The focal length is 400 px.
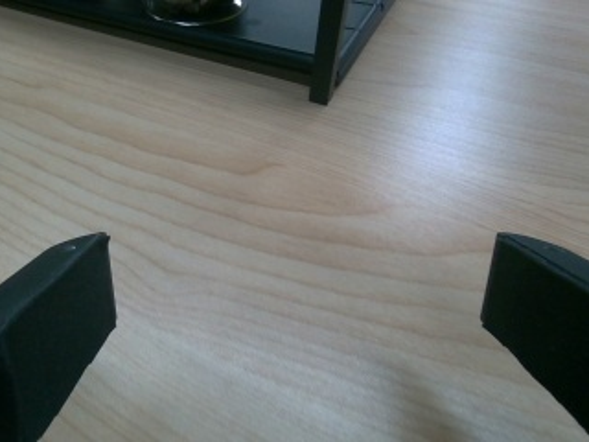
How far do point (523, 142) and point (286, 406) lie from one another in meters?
0.164

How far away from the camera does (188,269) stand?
135 millimetres

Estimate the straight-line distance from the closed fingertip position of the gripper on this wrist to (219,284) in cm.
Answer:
3.5

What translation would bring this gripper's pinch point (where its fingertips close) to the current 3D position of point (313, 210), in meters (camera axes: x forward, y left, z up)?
(0.044, -0.007, 0.010)

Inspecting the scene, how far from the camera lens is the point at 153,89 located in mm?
203

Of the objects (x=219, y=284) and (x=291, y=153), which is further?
(x=291, y=153)

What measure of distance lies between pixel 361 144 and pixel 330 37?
0.049m

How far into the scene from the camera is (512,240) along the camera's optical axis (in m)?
0.088

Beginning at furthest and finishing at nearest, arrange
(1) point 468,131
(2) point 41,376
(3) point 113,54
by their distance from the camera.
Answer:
(3) point 113,54 → (1) point 468,131 → (2) point 41,376

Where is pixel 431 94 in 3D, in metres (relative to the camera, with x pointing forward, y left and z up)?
(0.218, -0.072, 0.067)

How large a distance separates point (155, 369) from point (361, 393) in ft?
0.193

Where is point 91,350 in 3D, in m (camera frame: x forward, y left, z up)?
(0.077, 0.041, -0.026)

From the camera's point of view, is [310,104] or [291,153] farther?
[310,104]

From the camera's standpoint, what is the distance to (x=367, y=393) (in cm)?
11.4

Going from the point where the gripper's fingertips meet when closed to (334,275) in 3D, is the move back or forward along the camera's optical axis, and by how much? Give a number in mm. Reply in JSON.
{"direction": "forward", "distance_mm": 26}

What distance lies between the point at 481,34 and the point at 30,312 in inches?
11.83

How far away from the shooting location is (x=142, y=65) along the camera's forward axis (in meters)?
0.218

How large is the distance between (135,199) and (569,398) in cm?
14.2

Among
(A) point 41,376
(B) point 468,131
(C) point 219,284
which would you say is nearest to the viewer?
(A) point 41,376

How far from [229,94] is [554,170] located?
155mm

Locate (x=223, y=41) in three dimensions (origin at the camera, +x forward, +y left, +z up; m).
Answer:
(0.208, 0.038, 0.095)

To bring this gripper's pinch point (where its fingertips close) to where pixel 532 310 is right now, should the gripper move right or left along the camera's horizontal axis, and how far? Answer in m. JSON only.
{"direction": "right", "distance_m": 0.047}

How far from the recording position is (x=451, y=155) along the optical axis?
186 mm

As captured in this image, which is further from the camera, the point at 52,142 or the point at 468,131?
the point at 468,131

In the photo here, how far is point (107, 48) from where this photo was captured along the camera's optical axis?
22.8cm

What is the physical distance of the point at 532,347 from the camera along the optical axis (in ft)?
0.273

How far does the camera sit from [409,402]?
113mm
